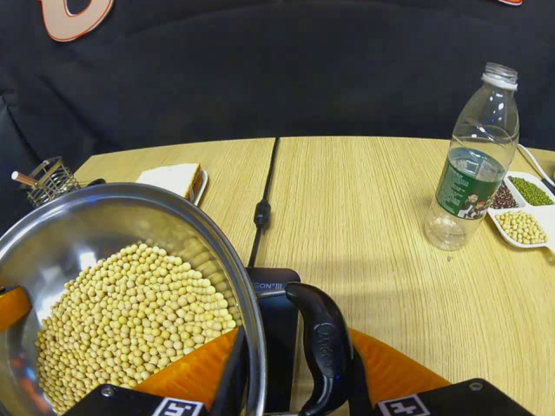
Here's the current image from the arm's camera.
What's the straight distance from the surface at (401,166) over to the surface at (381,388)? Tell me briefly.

Looks like 399 mm.

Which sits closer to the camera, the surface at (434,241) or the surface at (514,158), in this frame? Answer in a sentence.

The surface at (434,241) is closer.

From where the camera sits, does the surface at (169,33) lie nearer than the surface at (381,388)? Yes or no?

No

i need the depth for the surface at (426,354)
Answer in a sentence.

It's about 188 mm away.

